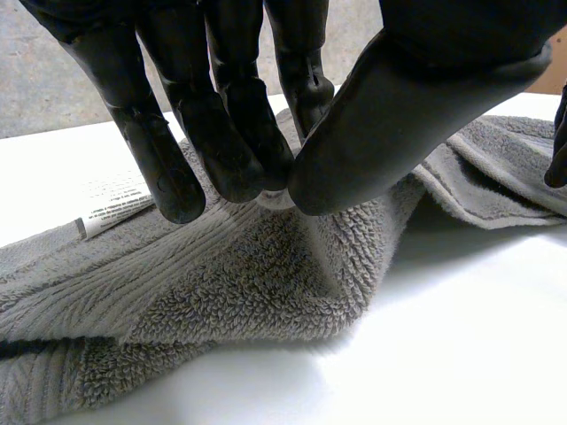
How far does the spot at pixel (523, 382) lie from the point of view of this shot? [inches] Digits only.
5.6
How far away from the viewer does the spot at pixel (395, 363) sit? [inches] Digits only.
6.0
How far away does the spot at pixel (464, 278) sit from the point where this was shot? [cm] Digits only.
19.3
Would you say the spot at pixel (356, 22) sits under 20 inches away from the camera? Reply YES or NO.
NO
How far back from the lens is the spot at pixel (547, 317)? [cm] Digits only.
16.9
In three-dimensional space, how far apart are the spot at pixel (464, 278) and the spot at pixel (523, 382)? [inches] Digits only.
2.4
